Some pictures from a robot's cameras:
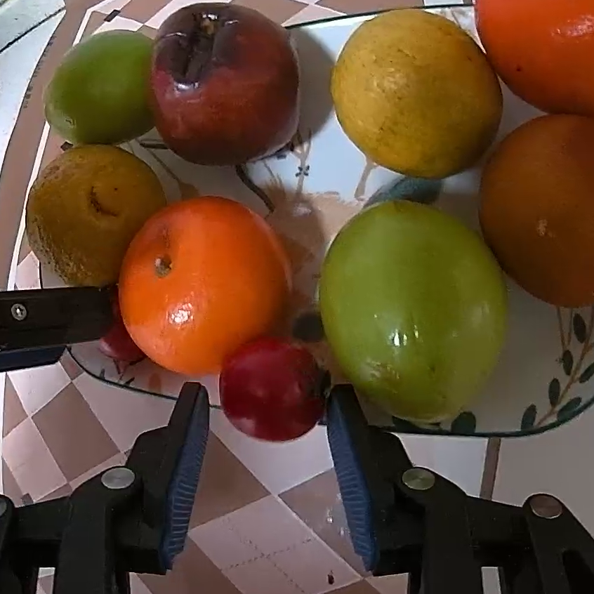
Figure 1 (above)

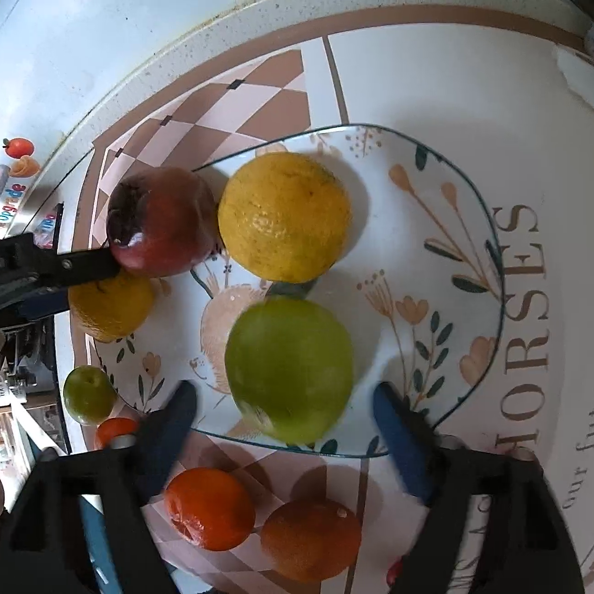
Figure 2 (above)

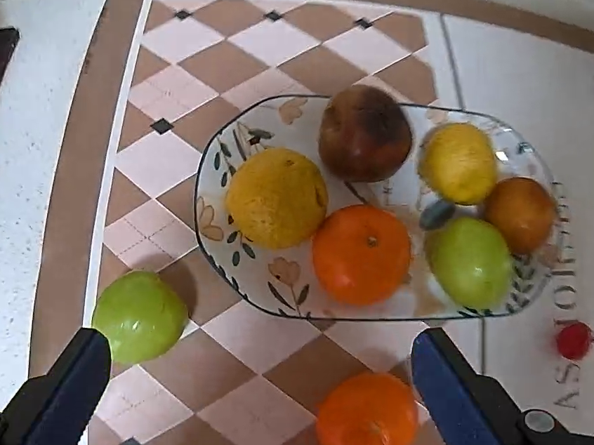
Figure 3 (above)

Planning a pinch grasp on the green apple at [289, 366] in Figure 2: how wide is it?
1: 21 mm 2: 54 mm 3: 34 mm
2
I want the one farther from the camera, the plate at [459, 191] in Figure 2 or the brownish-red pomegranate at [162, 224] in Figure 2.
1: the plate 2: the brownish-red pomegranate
2
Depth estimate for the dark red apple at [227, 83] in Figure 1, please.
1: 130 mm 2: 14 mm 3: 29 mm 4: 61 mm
1
